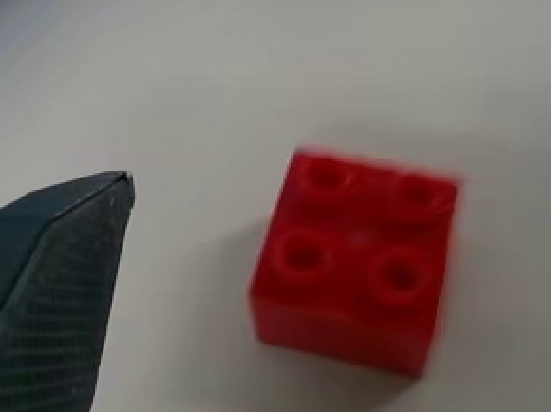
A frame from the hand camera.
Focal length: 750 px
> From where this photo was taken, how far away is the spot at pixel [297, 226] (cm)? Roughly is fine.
Somewhere near 13 cm.
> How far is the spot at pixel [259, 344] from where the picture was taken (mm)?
140 mm.
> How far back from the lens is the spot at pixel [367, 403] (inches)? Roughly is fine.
Estimated at 5 in.
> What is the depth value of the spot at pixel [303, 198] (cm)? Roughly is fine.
13 cm, roughly.
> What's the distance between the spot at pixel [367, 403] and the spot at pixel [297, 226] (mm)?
Around 34 mm, point to point.
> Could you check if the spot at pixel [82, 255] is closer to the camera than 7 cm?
no
